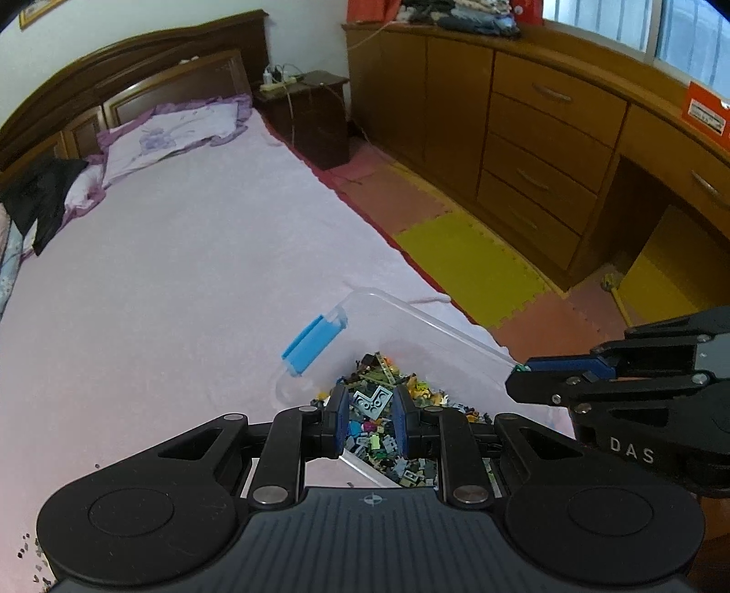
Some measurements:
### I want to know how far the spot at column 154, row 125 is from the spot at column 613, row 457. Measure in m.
It's about 1.831 meters.

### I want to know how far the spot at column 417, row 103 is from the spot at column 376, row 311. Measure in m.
It's about 1.385 meters.

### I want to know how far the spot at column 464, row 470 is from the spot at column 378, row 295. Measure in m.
It's about 0.351 meters.

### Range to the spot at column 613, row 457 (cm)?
6.3 centimeters from the camera.

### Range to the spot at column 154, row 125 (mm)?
About 1195 millimeters from the camera.

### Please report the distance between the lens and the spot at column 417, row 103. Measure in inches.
The camera is 54.7 inches from the spot at column 417, row 103.

